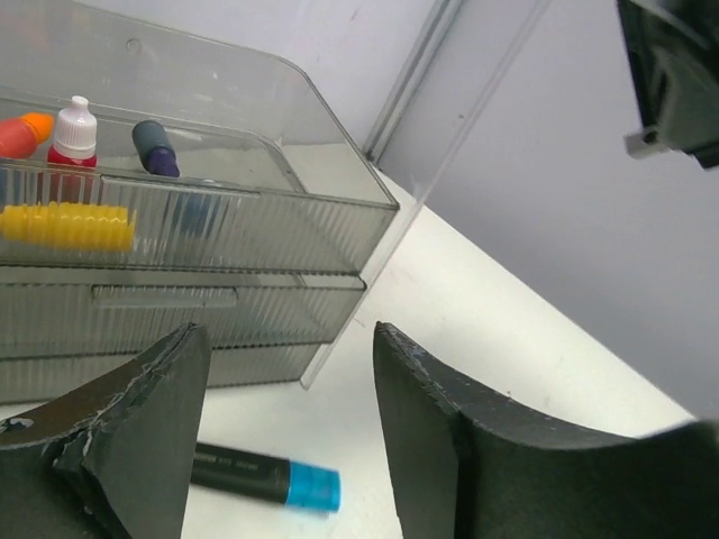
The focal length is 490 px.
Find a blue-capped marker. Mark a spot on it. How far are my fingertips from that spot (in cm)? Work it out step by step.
Where the fingertips would meet: pixel (289, 335), depth ≈ 14.9 cm
Blue-capped marker: pixel (292, 483), depth ≈ 28.0 cm
Ahead = object depth - fingertip depth = 28.0 - 14.9 = 13.1 cm
Right of the fingertips ≈ 0.0 cm
Down from the fingertips ≈ 10.2 cm
Distance = √(ahead² + right² + down²) = √(13.1² + 0.0² + 10.2²) = 16.6 cm
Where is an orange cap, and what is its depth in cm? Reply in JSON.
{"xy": [37, 120], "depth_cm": 26.9}
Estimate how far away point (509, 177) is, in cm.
68.8
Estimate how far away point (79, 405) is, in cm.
8.3
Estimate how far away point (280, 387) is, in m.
0.350
